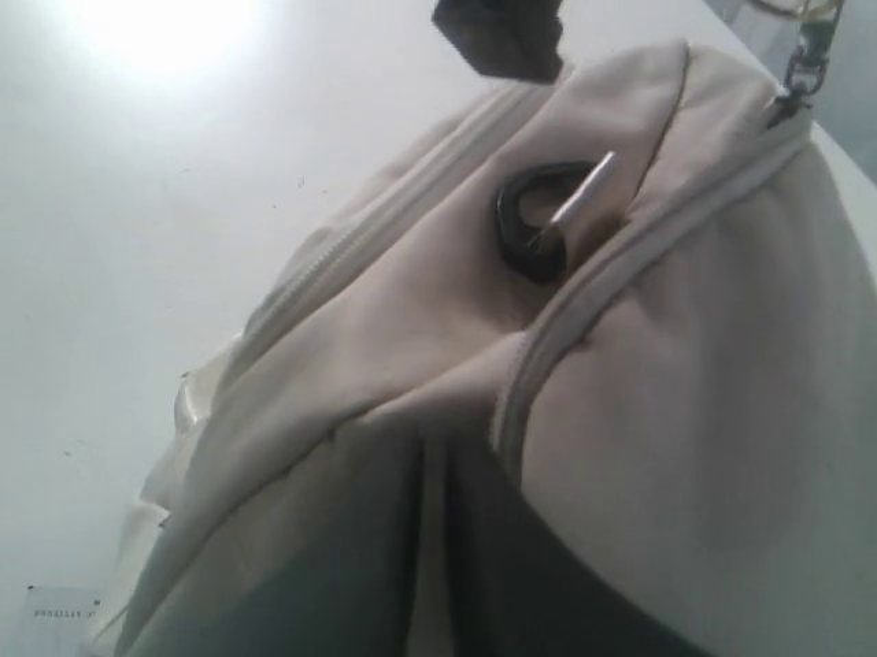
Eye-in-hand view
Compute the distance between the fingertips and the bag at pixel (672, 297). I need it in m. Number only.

0.063

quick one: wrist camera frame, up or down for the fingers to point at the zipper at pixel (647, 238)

up

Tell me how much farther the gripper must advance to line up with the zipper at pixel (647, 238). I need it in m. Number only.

0.033

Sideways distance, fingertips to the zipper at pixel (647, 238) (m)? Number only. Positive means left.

-0.044

